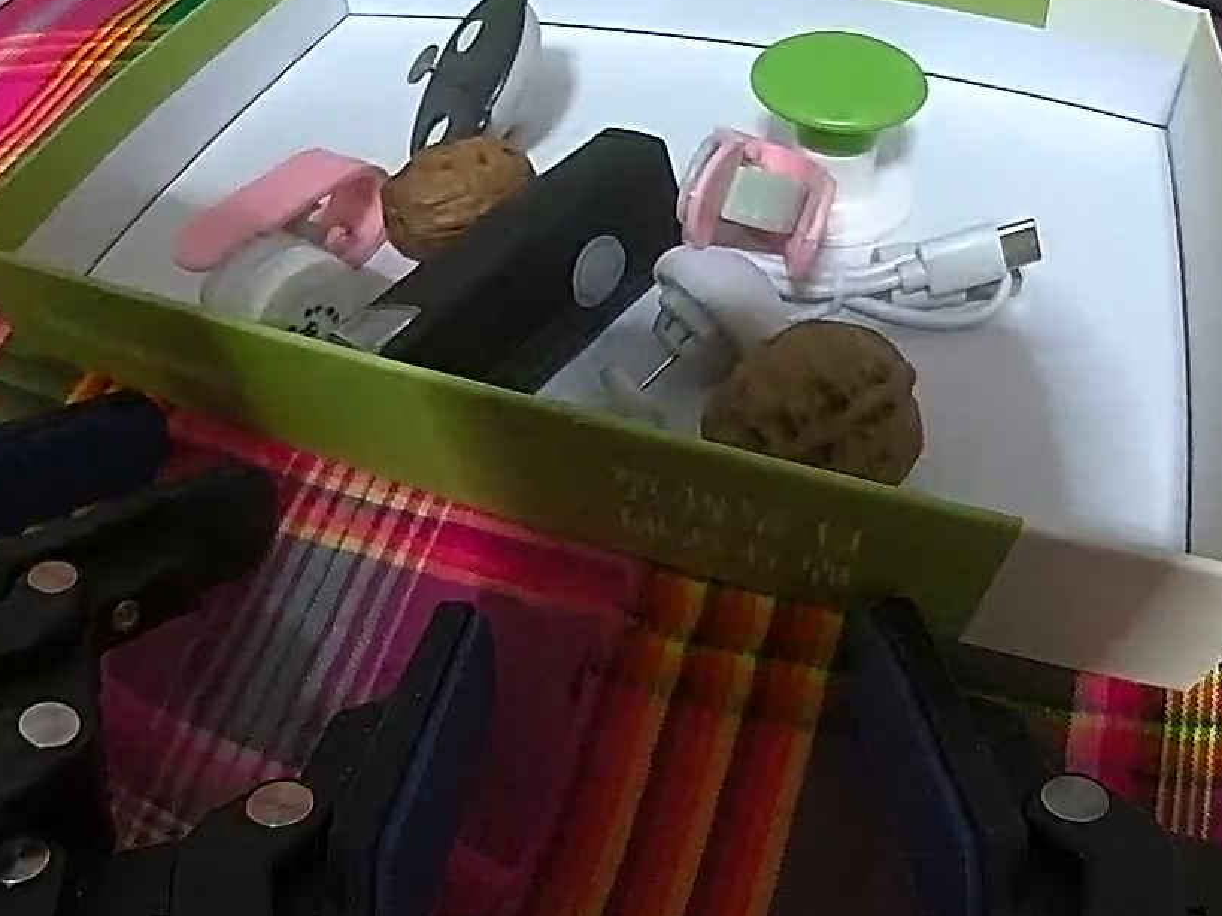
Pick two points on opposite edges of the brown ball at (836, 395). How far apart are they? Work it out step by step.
True size: about 2.7 cm
Opposite edges: (734, 372), (920, 415)
Size in pixels = sqrt((920 - 734)^2 + (415 - 372)^2) = 191 px
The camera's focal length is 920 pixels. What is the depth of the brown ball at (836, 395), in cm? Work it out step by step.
Distance from the camera = focal length * true size / size in pixels = 920 * 2.7 / 191 = 13.0 cm
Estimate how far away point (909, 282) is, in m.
0.155
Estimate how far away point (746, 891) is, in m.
0.106
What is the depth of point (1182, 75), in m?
0.182
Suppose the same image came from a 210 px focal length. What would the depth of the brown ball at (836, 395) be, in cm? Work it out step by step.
Distance from the camera = focal length * true size / size in pixels = 210 * 2.7 / 191 = 3.0 cm
